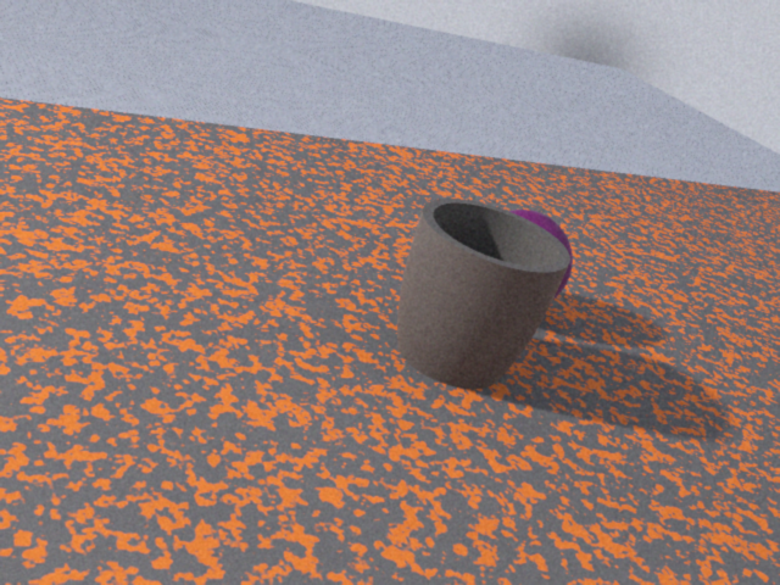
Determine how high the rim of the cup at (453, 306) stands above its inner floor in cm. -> 4.8 centimeters
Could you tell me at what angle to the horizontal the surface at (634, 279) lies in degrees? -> 0°
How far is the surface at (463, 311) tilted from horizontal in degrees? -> 86°
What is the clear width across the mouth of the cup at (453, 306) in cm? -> 4.6 centimeters
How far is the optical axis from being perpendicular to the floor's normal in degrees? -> 26°
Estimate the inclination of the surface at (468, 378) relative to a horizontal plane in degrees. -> 73°
